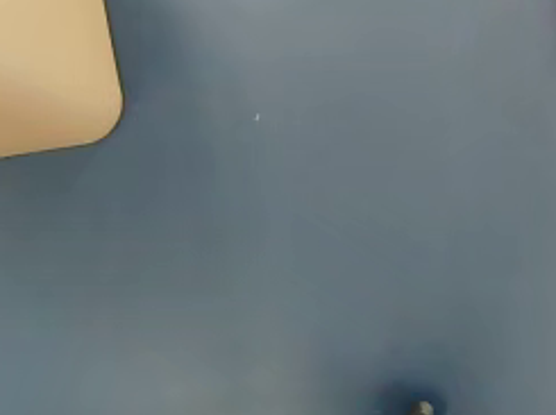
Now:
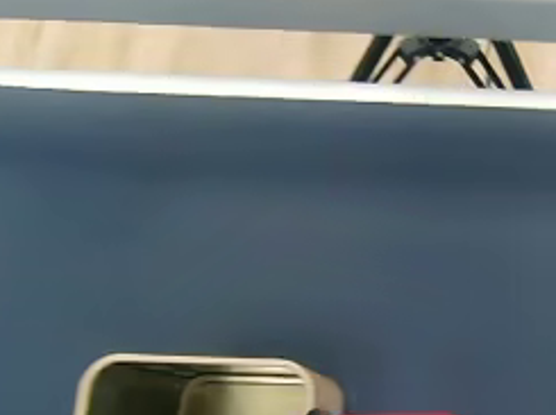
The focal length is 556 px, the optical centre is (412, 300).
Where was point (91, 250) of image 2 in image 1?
out of view
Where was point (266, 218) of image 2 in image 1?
out of view
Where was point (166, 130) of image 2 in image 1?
out of view
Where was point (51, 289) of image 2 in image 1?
out of view
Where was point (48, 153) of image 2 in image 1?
out of view
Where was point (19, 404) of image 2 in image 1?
out of view
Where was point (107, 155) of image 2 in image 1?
out of view
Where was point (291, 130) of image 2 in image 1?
out of view
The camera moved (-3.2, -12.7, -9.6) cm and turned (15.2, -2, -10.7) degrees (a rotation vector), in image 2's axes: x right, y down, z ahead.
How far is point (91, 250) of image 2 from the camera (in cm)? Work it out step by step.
Match in image 1: out of view, so can't triangulate
Depth ~ 29.5 cm
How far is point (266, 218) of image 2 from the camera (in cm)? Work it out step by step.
Match in image 1: out of view, so can't triangulate
Depth ~ 30.1 cm
